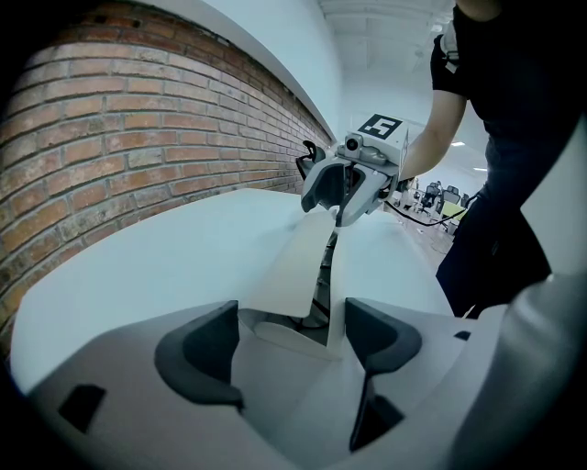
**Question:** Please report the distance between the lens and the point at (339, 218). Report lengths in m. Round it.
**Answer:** 0.15 metres

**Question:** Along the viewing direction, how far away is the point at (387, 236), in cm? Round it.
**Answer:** 25 centimetres

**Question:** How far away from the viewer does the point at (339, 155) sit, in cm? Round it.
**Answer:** 20 centimetres

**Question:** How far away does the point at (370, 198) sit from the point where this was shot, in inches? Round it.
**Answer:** 6 inches

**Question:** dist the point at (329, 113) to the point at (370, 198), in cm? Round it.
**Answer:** 191 centimetres

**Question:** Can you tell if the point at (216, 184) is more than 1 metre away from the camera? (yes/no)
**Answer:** no

